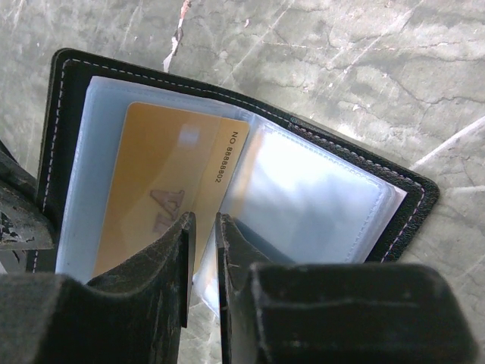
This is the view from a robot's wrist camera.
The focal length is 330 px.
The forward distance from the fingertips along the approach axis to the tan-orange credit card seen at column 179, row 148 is 1.0 centimeters.
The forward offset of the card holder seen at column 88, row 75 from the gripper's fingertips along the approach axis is 1.2 centimeters.
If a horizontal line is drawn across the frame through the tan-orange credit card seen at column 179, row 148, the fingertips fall below it.
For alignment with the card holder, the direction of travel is left.
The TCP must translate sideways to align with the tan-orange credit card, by 0.9 centimeters left.
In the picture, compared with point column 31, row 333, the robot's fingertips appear higher.
